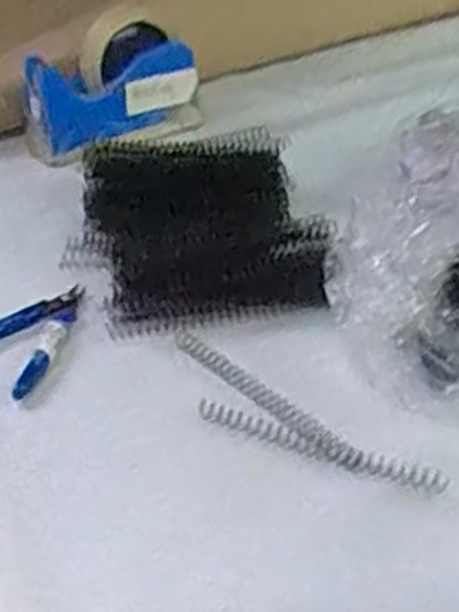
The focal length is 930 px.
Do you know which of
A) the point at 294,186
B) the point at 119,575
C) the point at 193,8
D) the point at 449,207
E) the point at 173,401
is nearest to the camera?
the point at 119,575

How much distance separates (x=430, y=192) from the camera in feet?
2.25

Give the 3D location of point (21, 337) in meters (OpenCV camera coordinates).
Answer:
(-0.144, 0.022, 0.630)

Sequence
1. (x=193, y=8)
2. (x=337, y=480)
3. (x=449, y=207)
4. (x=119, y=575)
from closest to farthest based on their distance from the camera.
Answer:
(x=119, y=575)
(x=337, y=480)
(x=449, y=207)
(x=193, y=8)

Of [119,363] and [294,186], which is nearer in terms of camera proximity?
[119,363]

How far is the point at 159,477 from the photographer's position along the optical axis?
0.53 metres

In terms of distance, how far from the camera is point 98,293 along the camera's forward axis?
2.179ft

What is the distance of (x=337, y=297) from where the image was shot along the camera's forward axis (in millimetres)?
608

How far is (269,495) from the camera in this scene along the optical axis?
521 millimetres

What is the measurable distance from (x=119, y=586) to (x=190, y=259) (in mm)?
273

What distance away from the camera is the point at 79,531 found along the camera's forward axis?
50.3 cm

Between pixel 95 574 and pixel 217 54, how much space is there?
2.185 feet

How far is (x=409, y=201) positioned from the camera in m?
0.67

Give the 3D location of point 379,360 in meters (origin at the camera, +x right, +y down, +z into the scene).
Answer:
(0.093, 0.035, 0.592)

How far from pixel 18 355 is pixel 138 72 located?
1.121 feet

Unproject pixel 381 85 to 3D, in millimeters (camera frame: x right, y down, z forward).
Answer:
(151, -222, 968)

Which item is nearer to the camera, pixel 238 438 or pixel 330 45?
pixel 238 438

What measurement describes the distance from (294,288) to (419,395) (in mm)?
126

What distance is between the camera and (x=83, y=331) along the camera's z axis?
0.64 m

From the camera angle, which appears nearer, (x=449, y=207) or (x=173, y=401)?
(x=173, y=401)

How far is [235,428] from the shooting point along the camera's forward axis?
0.56 m

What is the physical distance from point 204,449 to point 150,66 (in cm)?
43.1

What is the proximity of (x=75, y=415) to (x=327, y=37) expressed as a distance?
63.7 cm
